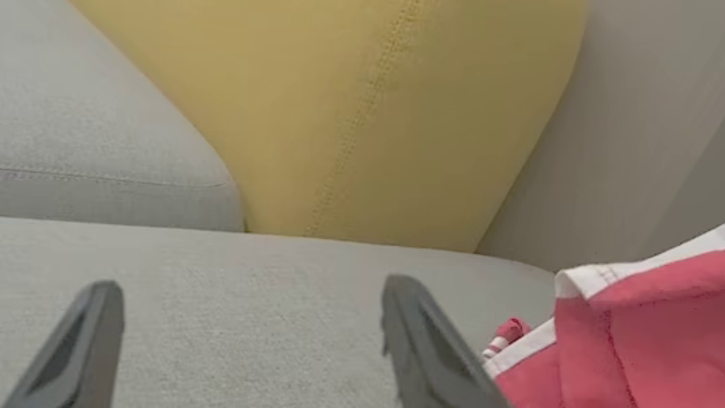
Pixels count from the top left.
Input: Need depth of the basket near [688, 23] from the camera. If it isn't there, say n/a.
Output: n/a
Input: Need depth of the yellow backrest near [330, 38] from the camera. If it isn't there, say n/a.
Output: 68.9 centimetres
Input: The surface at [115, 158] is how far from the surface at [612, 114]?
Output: 55.9 centimetres
